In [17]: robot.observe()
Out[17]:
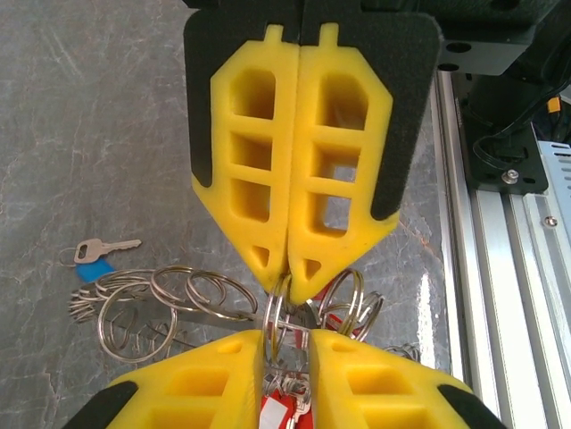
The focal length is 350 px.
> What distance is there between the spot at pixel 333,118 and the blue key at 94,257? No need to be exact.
11 inches.
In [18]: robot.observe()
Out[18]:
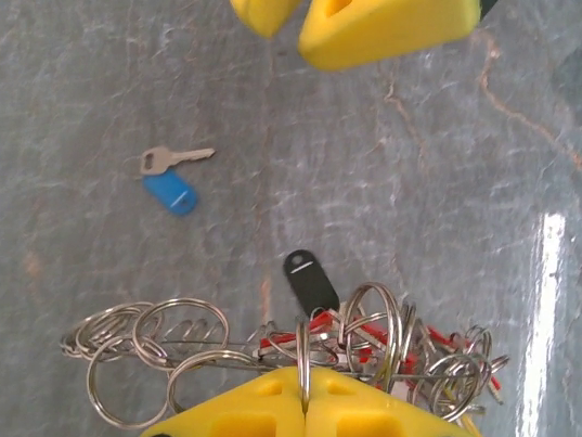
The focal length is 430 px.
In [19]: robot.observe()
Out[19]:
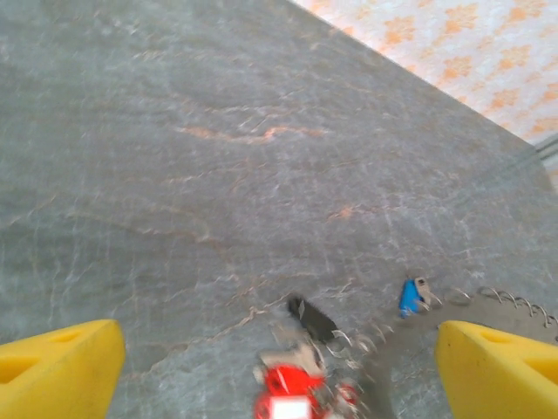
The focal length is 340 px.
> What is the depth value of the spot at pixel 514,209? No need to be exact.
22 inches.
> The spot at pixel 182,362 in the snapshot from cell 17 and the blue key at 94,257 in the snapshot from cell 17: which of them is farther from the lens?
The blue key at 94,257 in the snapshot from cell 17.
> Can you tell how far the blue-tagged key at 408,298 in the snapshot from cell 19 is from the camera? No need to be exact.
13 inches.
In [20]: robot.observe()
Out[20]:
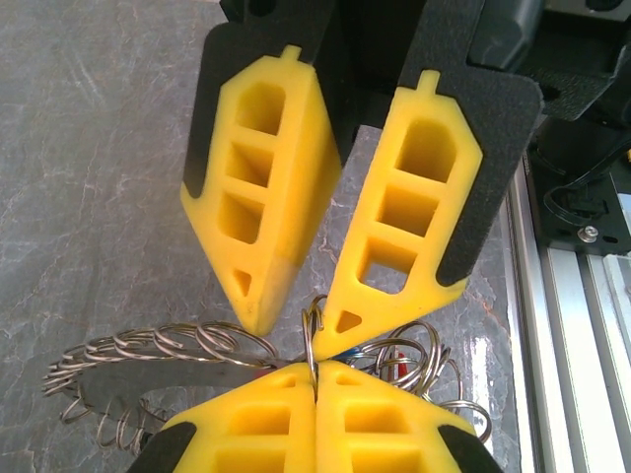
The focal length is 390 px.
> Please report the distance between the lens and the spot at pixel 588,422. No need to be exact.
9 inches.
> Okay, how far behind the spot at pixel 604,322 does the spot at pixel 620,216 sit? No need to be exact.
2 inches.
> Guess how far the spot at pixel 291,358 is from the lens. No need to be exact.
10 inches.
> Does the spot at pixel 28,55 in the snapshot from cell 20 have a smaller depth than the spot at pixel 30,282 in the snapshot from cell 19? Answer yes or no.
No.
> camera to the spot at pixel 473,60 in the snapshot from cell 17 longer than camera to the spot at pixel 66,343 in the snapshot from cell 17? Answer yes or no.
No.
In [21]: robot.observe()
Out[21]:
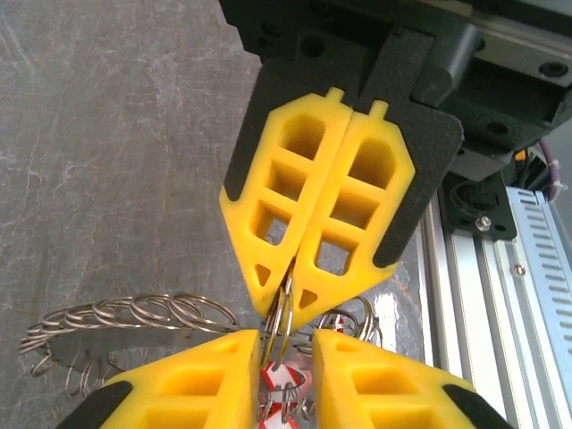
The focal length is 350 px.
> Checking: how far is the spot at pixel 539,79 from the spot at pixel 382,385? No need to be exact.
4 inches.
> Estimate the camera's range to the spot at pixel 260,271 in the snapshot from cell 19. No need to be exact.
11 inches.
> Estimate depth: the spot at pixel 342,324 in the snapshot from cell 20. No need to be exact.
3 inches.
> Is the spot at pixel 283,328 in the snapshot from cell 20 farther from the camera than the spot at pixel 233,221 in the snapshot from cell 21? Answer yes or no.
Yes.
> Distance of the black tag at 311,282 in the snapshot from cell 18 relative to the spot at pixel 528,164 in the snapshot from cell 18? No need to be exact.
6 inches.
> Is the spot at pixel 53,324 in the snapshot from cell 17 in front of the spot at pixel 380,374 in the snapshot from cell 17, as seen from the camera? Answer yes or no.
No.
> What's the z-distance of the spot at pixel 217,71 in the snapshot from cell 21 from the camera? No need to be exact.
17 inches.
